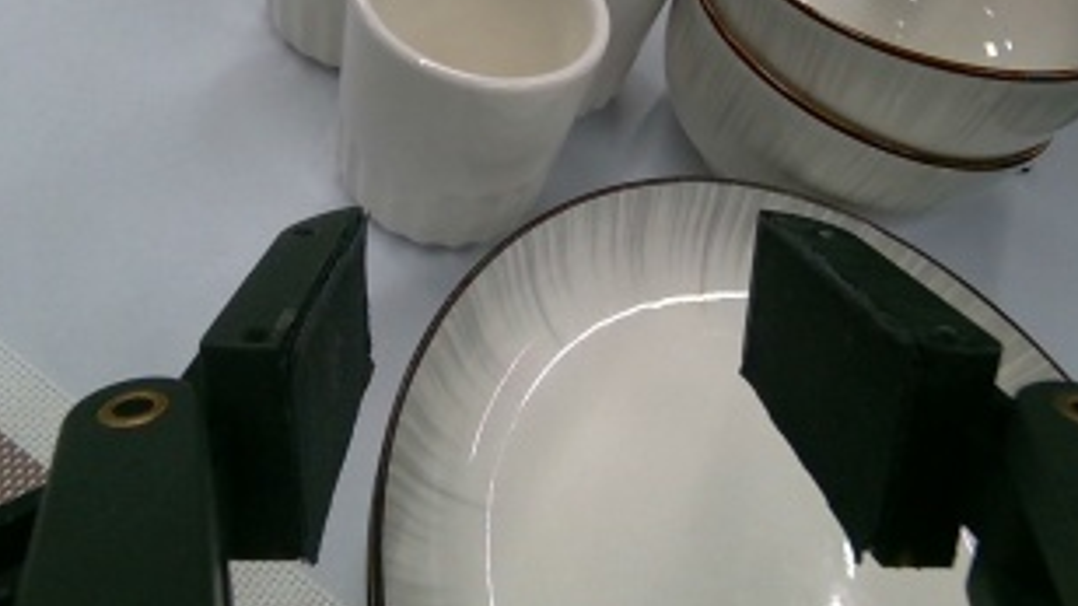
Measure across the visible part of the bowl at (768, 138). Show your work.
Actual span: about 9.0 cm
Opposite edges: (666, 30), (948, 199)
Span in pixels = sqrt((948 - 666)^2 + (199 - 30)^2) = 329 px
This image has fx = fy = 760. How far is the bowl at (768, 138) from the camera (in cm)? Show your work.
Depth = focal length * actual span / span in pixels = 760 * 9.0 / 329 = 20.8 cm
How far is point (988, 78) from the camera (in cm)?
16.7
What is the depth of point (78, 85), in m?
0.224
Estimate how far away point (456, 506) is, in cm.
15.8
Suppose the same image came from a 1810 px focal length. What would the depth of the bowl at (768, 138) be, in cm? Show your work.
Depth = focal length * actual span / span in pixels = 1810 * 9.0 / 329 = 49.5 cm
